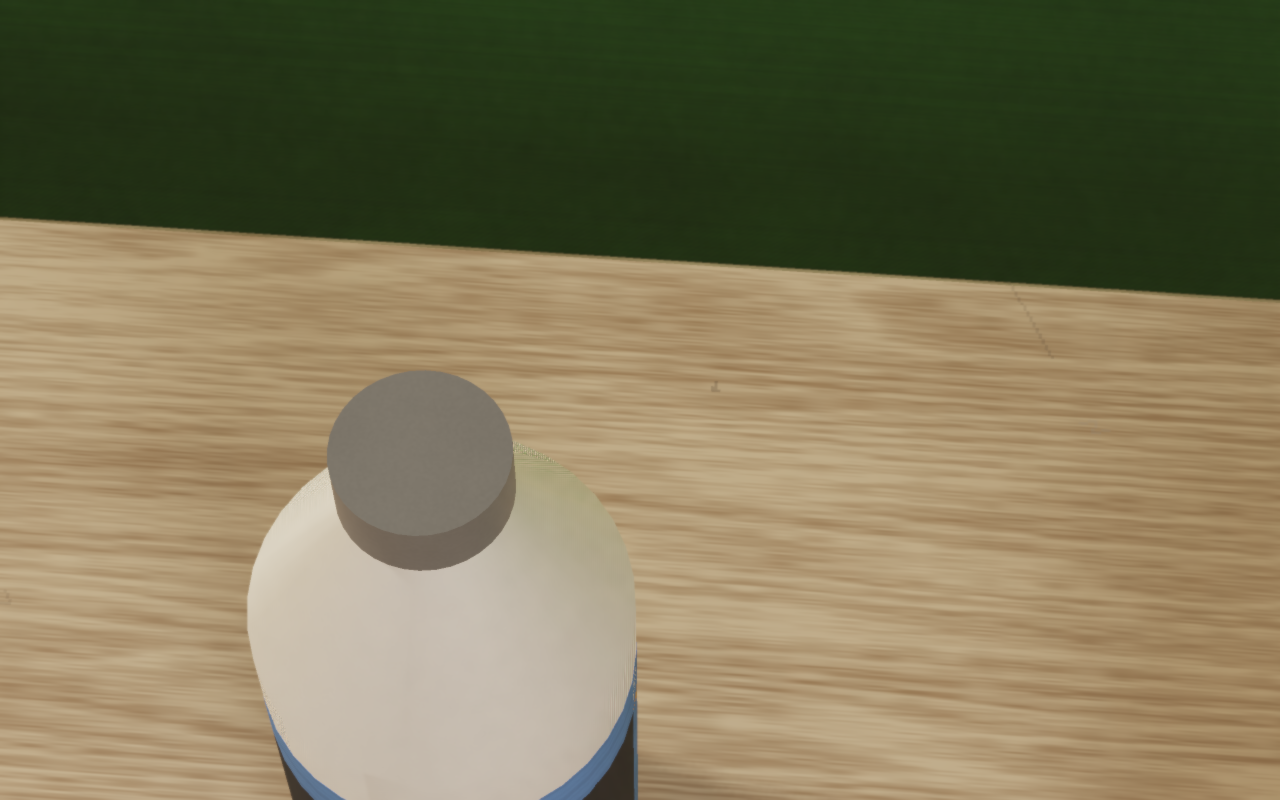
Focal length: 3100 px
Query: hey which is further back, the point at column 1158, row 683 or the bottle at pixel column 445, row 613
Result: the point at column 1158, row 683
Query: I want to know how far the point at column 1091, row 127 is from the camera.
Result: 99.9 centimeters
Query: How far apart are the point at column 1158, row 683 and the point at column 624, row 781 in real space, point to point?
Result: 15.2 centimeters
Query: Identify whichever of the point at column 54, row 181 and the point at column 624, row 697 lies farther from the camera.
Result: the point at column 54, row 181
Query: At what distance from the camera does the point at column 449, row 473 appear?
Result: 49.7 centimeters
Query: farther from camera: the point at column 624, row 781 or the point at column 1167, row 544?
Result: the point at column 1167, row 544
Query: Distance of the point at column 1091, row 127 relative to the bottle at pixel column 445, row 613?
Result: 53.0 centimeters
